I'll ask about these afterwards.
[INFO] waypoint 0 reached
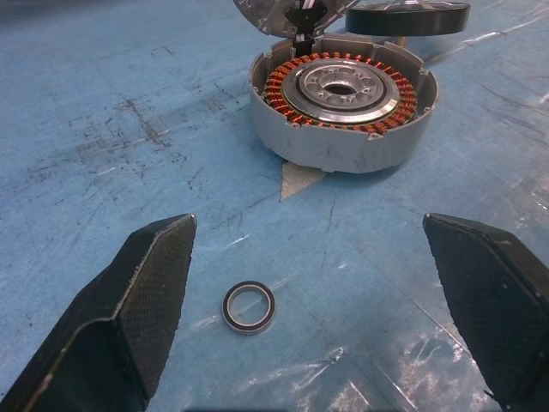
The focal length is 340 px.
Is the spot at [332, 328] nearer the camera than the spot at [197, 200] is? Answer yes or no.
Yes
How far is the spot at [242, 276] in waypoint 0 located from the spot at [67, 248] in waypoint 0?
7.9 cm
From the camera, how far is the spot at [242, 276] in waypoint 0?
13.7 cm
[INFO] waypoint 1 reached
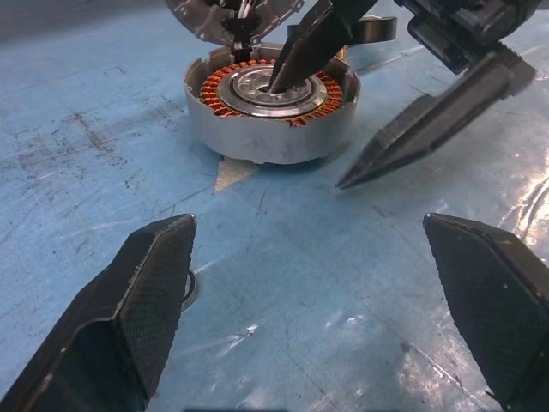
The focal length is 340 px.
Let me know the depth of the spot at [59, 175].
17.8 cm
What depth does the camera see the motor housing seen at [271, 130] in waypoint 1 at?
15.6 cm
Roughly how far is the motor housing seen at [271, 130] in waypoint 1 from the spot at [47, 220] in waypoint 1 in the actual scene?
11.3 cm
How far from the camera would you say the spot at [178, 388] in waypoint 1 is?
10.5 cm
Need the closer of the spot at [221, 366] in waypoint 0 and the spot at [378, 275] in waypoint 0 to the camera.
The spot at [221, 366] in waypoint 0
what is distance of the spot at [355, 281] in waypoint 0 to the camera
13.5 cm
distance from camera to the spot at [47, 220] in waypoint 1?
15.6 cm
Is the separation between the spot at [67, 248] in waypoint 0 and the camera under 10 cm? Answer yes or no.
No
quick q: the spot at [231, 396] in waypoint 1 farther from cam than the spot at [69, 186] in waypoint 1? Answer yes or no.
No
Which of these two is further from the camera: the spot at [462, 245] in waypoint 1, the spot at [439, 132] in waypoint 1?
The spot at [439, 132] in waypoint 1
